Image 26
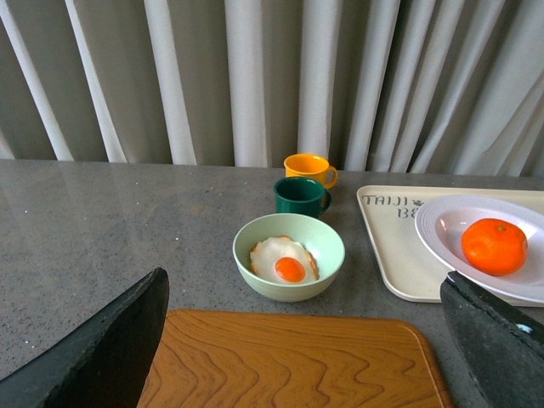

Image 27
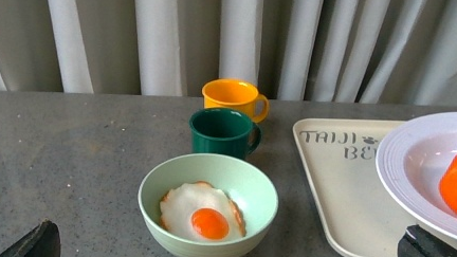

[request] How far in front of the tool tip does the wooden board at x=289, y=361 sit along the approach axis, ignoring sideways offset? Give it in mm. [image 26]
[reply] 124 millimeters
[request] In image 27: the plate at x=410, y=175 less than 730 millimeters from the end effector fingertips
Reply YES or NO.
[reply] YES
